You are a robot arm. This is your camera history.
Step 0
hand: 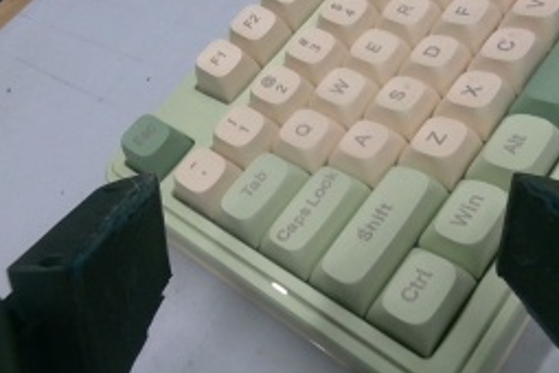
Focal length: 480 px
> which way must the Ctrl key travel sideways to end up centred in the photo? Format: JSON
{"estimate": "left"}
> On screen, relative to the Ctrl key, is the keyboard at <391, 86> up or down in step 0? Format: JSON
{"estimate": "up"}
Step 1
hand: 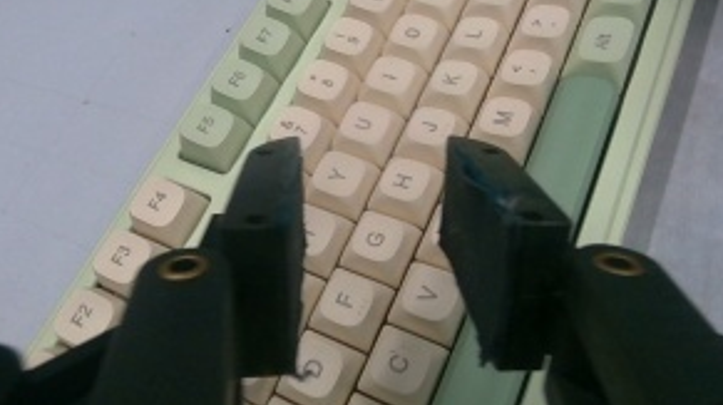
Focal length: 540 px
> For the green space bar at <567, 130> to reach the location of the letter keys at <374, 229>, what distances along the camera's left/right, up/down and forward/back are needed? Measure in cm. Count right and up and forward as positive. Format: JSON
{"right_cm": -5.4, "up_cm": -2.8, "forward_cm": -0.3}
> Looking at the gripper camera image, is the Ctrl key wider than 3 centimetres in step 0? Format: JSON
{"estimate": false}
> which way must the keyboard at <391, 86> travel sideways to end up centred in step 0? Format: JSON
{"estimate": "left"}
